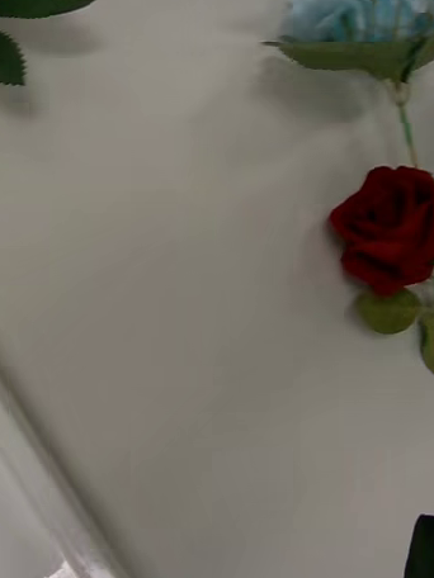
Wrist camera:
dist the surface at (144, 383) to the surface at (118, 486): 2.6 inches
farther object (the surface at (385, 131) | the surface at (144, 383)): The surface at (385, 131)
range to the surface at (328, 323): 15.3 inches
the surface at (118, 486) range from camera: 12.3 inches
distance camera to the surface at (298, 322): 14.8 inches
